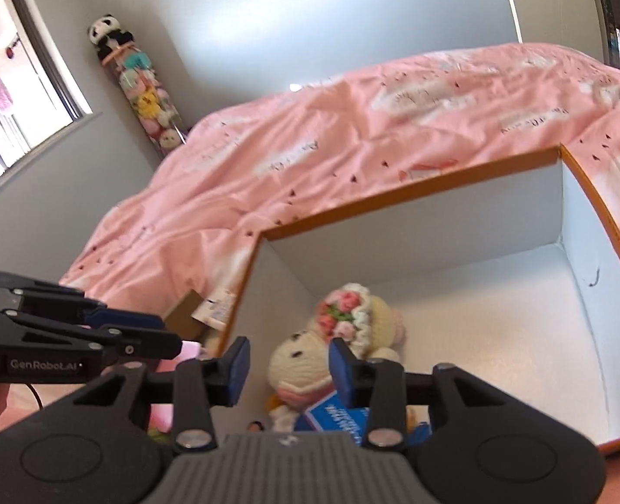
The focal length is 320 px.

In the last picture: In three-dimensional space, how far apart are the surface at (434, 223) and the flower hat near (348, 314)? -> 0.11 metres
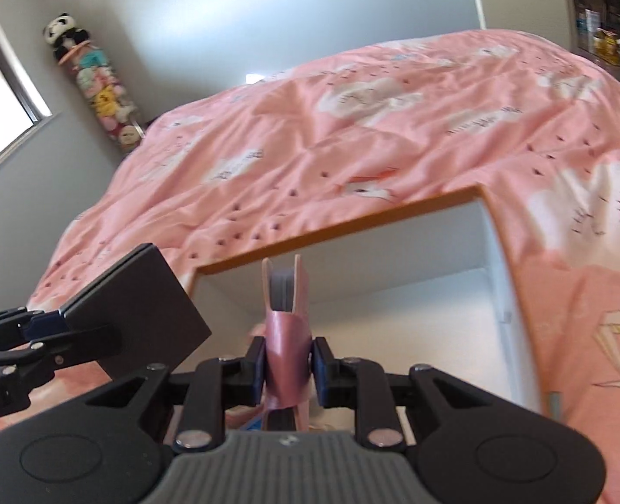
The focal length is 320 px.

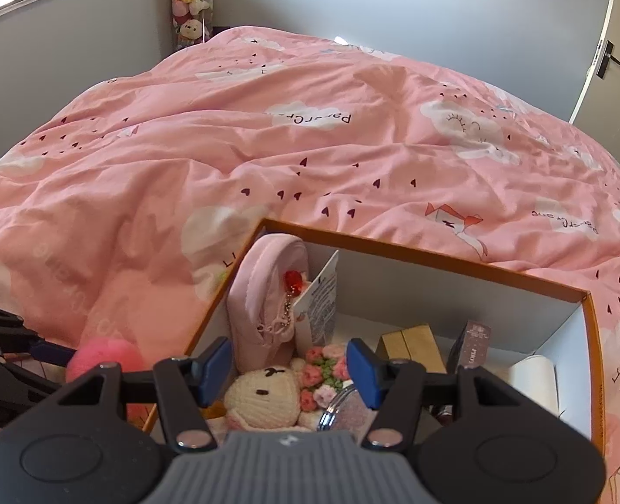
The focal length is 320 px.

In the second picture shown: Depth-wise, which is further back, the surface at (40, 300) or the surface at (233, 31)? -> the surface at (233, 31)
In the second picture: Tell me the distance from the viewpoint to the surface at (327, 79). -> 0.76 metres
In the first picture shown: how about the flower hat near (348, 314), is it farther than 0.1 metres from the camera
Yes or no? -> yes
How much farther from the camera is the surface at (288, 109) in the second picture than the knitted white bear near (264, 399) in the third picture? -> 0.54 metres
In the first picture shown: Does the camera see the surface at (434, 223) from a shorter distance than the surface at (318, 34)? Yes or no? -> yes
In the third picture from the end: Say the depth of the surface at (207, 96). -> 2.05 metres
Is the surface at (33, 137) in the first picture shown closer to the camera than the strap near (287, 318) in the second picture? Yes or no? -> no
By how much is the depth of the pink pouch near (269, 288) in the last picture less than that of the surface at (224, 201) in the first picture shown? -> 0.37 metres
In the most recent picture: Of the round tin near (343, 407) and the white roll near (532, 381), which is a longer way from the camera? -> the white roll
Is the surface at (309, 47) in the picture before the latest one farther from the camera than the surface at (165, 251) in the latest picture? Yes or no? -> yes
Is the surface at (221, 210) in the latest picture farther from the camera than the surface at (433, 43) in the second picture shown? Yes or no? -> no
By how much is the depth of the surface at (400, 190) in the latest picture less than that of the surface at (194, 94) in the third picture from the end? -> 1.59 metres
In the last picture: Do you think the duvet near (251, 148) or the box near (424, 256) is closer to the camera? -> the box
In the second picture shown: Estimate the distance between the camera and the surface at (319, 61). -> 1.10 metres
